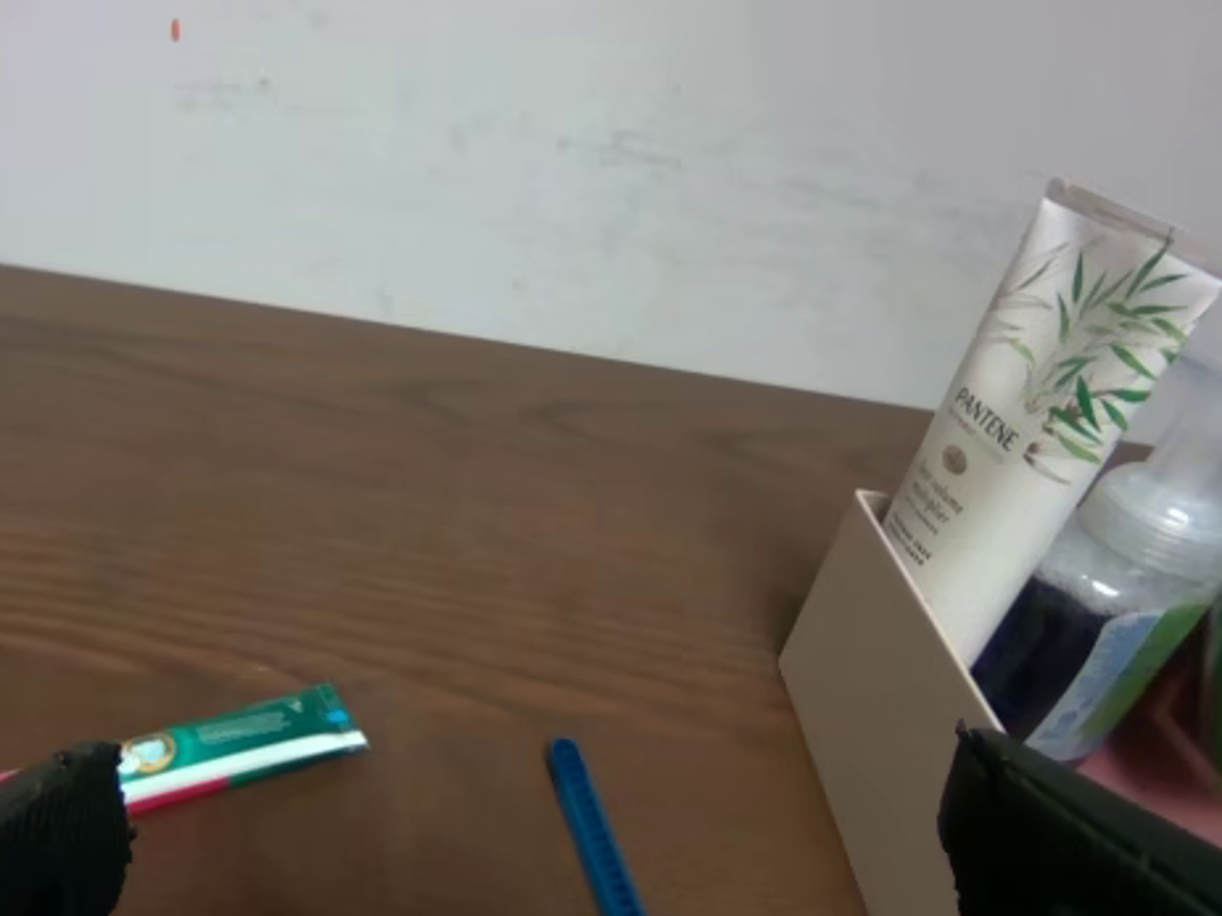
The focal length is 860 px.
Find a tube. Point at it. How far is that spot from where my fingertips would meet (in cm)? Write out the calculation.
Where the fingertips would meet: pixel (512, 781), depth ≈ 9.5 cm
Tube: pixel (1112, 281), depth ≈ 23.5 cm
Forward = object depth − fingertip depth = 23.5 − 9.5 = 14.0 cm
Right of the fingertips ≈ 16.5 cm
Down from the fingertips ≈ -8.8 cm
Distance = √(forward² + right² + down²) = √(14.0² + 16.5² + (-8.8)²) = 23.4 cm
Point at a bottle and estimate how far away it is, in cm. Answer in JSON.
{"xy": [1112, 603], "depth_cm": 27.9}
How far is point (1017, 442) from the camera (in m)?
0.26
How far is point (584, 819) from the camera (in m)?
0.28
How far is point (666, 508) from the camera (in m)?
0.47
